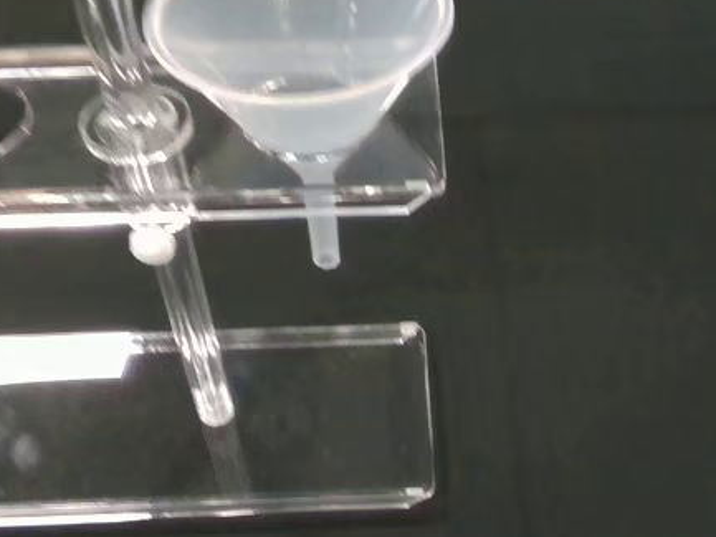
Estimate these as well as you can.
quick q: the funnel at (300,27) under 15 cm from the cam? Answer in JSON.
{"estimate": false}

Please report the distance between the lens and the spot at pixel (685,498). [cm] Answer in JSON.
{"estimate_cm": 43.7}

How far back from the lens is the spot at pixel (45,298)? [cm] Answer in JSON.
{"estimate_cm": 52.5}

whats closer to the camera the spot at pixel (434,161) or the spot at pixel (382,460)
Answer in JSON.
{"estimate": "spot at pixel (434,161)"}

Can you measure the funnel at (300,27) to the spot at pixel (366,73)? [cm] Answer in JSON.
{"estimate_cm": 2.9}

